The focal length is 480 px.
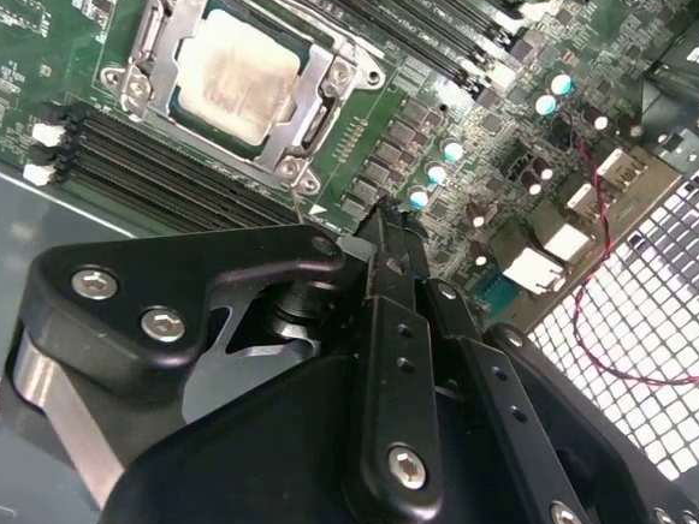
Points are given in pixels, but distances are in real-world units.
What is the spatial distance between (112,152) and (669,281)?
0.230m

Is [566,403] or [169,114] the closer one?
[566,403]

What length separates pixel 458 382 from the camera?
0.307 feet

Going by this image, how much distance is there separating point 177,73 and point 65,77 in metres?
0.051

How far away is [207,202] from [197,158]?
2.1 centimetres

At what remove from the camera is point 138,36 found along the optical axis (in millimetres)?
185

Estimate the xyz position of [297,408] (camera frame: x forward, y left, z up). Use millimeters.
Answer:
(73, 8, -22)

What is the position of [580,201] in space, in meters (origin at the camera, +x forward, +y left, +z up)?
(0.206, -0.101, 0.027)

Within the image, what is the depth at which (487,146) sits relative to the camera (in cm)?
20.9

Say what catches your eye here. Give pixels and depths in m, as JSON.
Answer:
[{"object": "shiny cpu cover", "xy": [332, 70], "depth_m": 0.190}]

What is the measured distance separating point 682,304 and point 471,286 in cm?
10.6

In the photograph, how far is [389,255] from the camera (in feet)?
0.414

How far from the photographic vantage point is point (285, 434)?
0.068 meters

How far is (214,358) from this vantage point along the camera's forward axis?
0.092m

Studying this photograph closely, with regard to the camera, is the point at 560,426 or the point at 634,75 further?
the point at 634,75

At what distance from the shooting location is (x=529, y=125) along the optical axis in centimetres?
20.4

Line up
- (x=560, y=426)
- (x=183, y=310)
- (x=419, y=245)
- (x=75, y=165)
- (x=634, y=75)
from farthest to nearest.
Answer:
(x=75, y=165), (x=634, y=75), (x=419, y=245), (x=560, y=426), (x=183, y=310)

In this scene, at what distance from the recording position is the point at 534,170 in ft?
0.685
